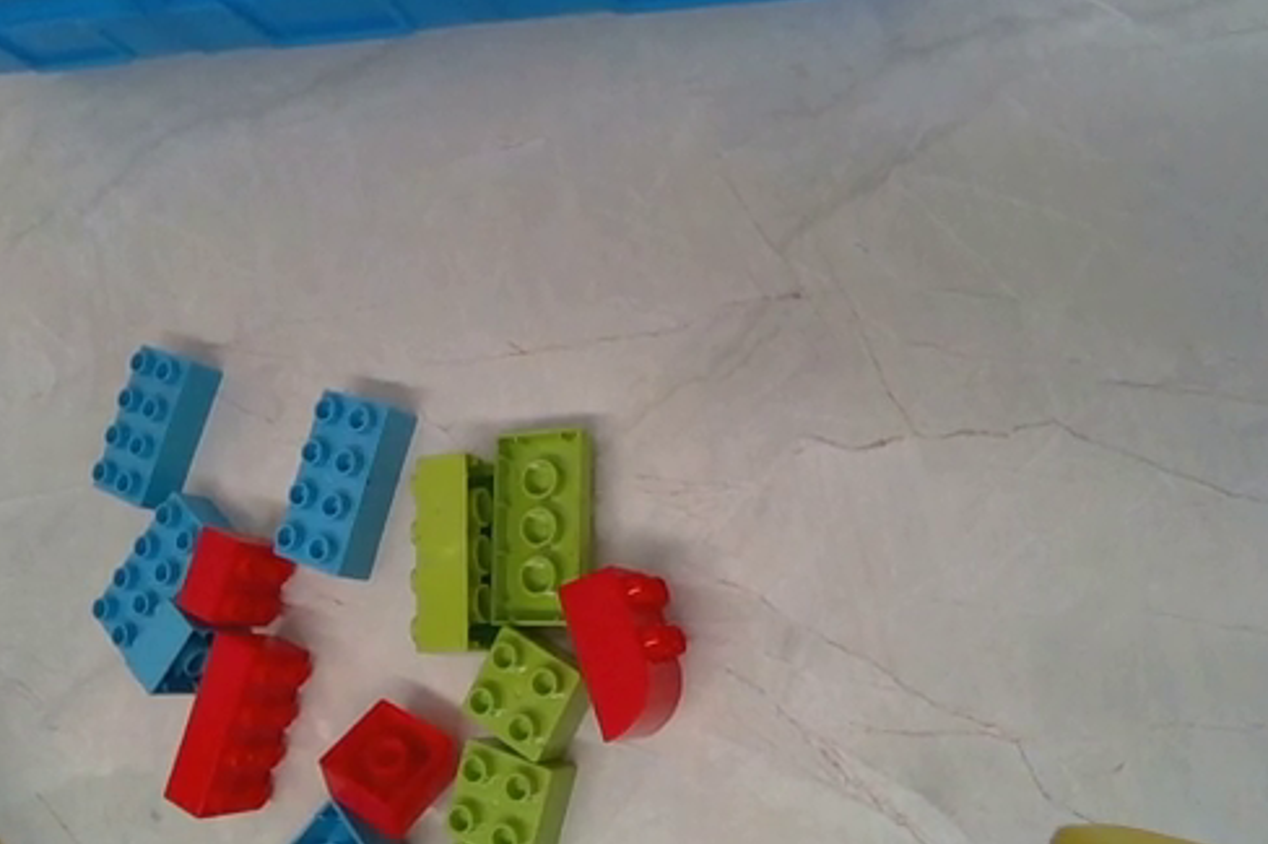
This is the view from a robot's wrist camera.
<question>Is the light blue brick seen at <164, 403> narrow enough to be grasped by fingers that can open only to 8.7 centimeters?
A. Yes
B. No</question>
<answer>A</answer>
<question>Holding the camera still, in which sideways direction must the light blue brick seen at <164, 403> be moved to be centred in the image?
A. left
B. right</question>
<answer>B</answer>
